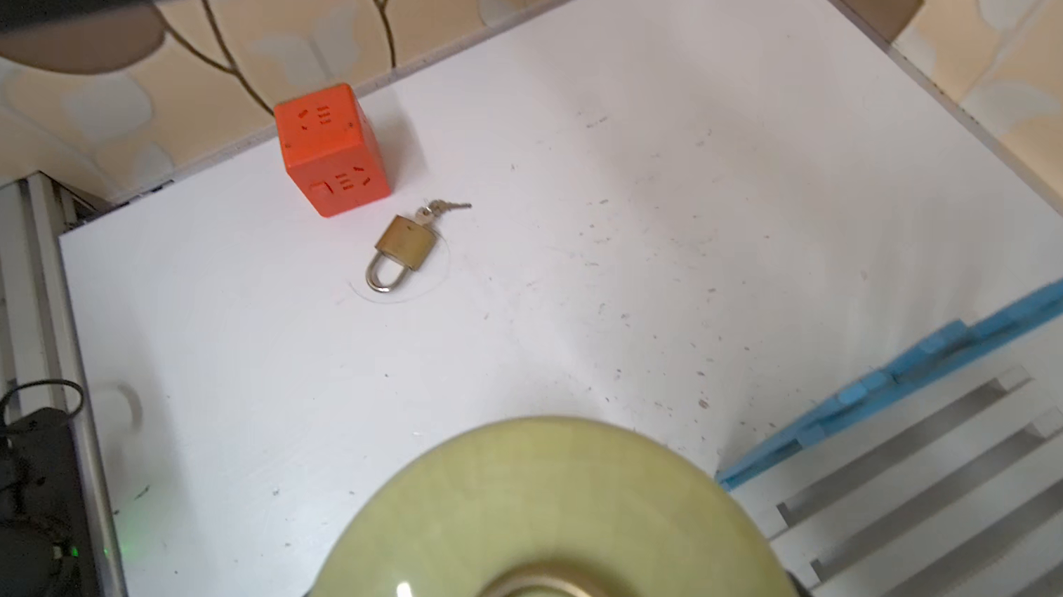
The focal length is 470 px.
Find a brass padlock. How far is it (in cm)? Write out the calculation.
Pixel: (408, 238)
Edges: (370, 287), (440, 201)
Span in the image = sqrt((440 - 370)^2 + (287 - 201)^2) = 111 px
True span ≈ 8.5 cm
Distance from the camera = focal length * true span / span in the image = 470 * 8.5 / 111 = 36.0 cm
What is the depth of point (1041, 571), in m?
0.284
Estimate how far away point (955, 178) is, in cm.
38.9
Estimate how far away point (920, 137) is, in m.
0.404
